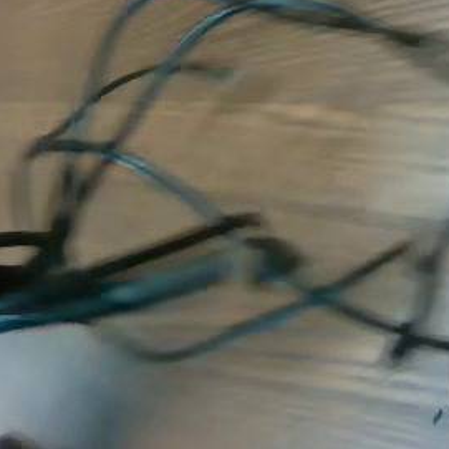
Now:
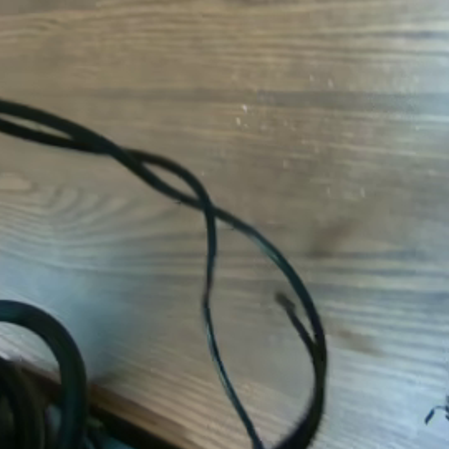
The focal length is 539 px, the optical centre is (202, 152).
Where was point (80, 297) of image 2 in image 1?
[90, 377]
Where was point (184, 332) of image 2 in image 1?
[191, 424]
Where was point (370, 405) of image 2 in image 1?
out of view
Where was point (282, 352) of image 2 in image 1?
out of view
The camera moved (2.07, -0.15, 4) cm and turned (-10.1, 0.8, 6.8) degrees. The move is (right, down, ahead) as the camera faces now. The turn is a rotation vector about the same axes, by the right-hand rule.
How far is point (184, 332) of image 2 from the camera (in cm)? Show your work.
In image 1: (191, 424)
Lens distortion: small
With the camera's turn undone = (191, 424) rotated by (10.1, -0.8, -6.8) degrees = (209, 314)
Shift in x = 209 - 184 = 25 px
Pixels from centre = 209 - 202 = 7 px
Depth = (focal length * move right - pixels from centre * move ahead) / shift = (539 * 2.07 - 7 * 4) / 25 = (1115.73 - 28) / 25 = 1087.73 / 25 = 43.5 cm
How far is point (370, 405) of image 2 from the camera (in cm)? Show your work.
In image 1: out of view, so can't triangulate
Depth ≈ 34.0 cm
